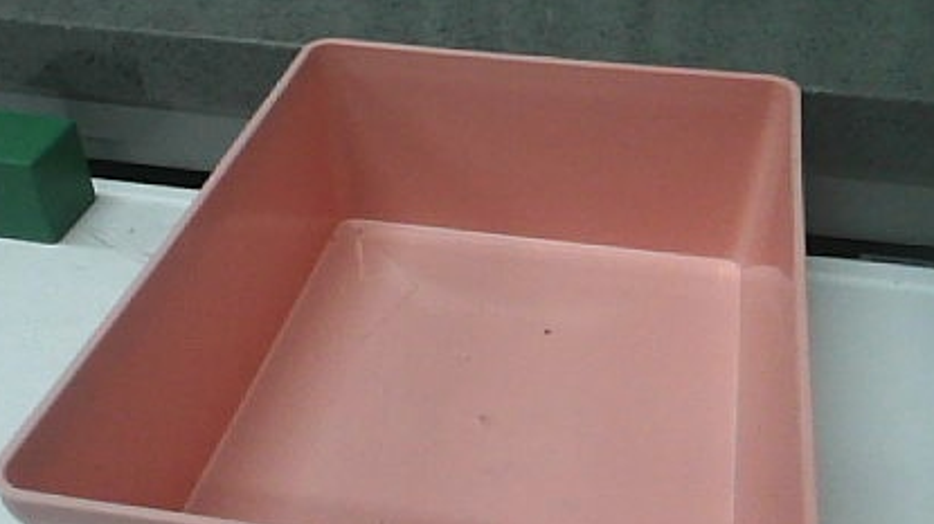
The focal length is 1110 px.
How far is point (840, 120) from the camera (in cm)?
53.5
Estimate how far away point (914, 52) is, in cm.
55.4
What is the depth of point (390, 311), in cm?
54.4
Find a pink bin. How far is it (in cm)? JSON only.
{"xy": [476, 311], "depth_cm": 54.4}
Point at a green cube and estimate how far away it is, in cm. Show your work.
Location: (19, 169)
Opposite edges: (2, 113), (44, 241)
Size in the image = sqrt((44 - 2)^2 + (241 - 113)^2) = 135 px
Real size ≈ 7.3 cm
Depth = focal length * real size / size in the image = 1110 * 7.3 / 135 = 60.0 cm
